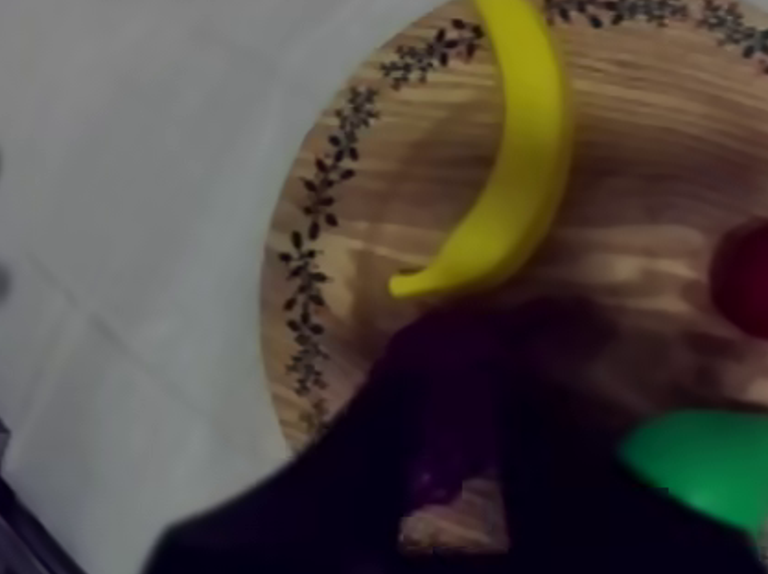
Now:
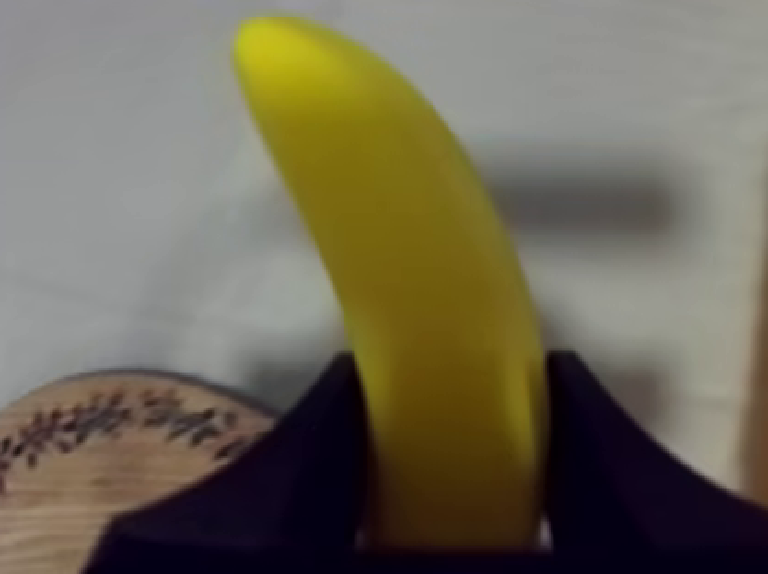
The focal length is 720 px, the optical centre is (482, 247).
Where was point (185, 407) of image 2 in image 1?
[743, 21]
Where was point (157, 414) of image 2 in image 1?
[716, 19]
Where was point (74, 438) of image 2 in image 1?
[611, 17]
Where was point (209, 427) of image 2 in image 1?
[764, 44]
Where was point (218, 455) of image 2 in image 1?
[766, 70]
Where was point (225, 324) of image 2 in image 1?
out of view
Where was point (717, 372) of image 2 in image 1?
out of view
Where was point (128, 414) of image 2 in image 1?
[683, 11]
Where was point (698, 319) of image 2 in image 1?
out of view
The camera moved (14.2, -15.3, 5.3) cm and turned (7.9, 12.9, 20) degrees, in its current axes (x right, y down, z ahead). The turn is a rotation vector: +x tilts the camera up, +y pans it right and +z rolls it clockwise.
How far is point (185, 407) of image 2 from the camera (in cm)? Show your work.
Same point in image 1: (743, 21)
Lens distortion: too large to triangulate
Depth ≈ 28.1 cm
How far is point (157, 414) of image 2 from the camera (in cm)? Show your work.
Same point in image 1: (716, 19)
Lens distortion: too large to triangulate
Depth ≈ 28.1 cm
